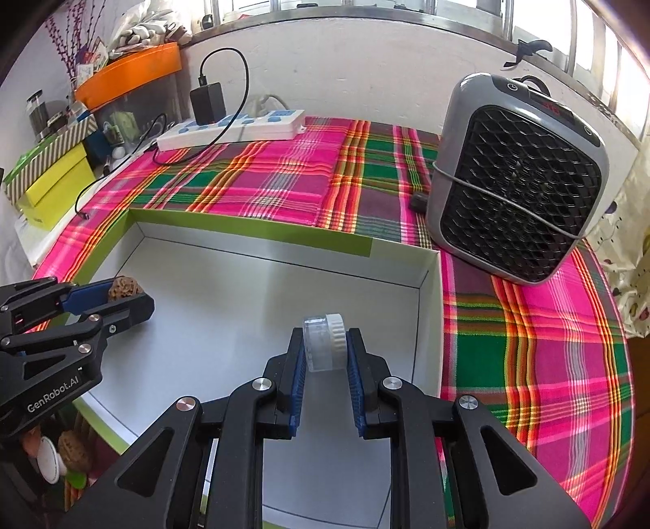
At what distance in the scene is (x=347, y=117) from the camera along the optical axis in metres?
0.398

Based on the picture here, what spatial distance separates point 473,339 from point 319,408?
0.323 ft

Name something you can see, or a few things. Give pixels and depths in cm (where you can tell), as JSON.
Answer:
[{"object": "grey fan heater", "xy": [516, 179], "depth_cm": 10.1}, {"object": "white ribbed cap", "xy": [325, 343], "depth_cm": 10.4}, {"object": "white lid", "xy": [48, 460]}, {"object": "orange bin", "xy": [130, 73]}]

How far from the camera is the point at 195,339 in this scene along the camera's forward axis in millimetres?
131

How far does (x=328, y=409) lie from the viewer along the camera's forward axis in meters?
0.109

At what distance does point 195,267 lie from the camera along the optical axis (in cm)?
16.5

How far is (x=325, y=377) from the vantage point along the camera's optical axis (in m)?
0.120

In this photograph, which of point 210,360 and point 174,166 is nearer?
point 210,360

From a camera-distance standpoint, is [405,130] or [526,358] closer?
[526,358]

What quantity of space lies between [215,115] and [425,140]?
325 mm

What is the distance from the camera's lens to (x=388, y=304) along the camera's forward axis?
14.3 centimetres

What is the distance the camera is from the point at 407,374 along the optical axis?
0.118 m

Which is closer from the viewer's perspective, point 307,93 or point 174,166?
point 174,166

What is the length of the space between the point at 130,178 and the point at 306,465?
16.46 inches

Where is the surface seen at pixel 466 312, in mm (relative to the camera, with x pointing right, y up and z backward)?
(92, -25, -141)

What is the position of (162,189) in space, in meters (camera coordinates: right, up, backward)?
(-0.193, 0.100, -0.242)

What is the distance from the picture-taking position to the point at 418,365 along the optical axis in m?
0.115

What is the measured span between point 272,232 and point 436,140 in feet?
1.062
